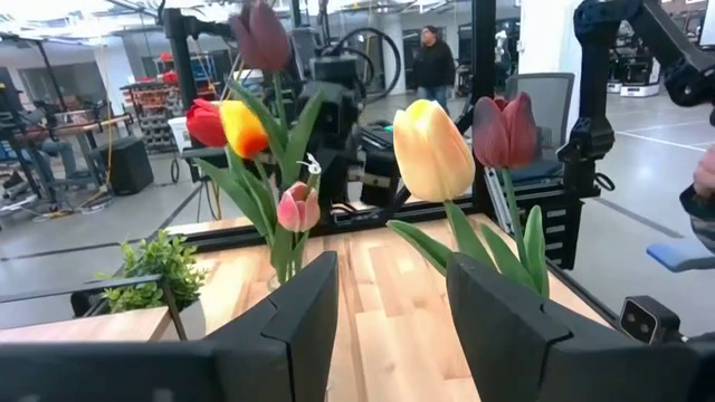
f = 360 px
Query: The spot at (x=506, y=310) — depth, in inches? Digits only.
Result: 2.8
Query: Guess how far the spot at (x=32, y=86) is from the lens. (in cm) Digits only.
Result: 377.0
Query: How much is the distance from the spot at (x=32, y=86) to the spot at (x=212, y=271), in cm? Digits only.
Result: 462.5
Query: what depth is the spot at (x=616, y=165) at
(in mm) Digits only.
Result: 3425
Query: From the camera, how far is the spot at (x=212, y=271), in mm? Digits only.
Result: 693
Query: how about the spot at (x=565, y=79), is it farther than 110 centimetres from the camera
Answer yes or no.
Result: Yes.
